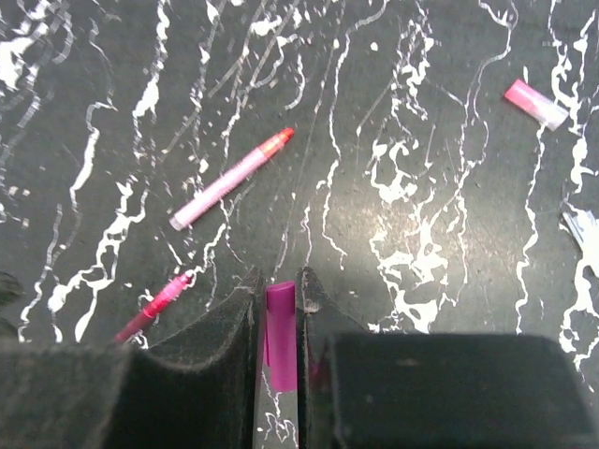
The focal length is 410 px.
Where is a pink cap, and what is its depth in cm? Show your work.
Position in the image: (537, 103)
Endpoints: (509, 87), (561, 123)
Apparent size = sqrt((561 - 509)^2 + (123 - 87)^2) = 63 px
True size ≈ 4.0 cm
Distance = focal length * true size / apparent size = 410 * 4.0 / 63 = 26.0 cm
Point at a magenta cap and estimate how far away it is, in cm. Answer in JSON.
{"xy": [281, 341], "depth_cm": 14.3}
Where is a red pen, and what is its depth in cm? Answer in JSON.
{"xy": [153, 305], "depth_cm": 28.1}
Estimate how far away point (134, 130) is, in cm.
30.1
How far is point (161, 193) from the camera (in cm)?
29.5
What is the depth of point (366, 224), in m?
0.274
